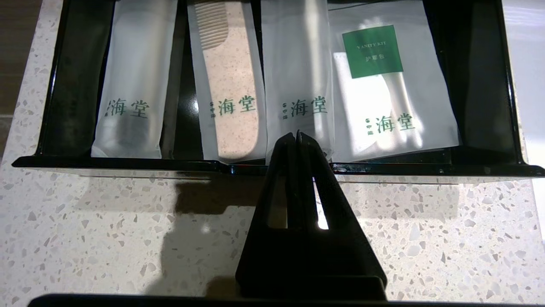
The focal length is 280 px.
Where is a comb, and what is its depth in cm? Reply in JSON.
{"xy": [230, 85], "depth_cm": 15.3}
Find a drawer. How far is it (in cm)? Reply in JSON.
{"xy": [63, 162], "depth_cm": 11.8}
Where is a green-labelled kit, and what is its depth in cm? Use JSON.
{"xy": [382, 90], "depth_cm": 14.8}
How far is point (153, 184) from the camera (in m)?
0.16
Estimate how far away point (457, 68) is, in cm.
16.0
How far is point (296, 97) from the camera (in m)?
0.14
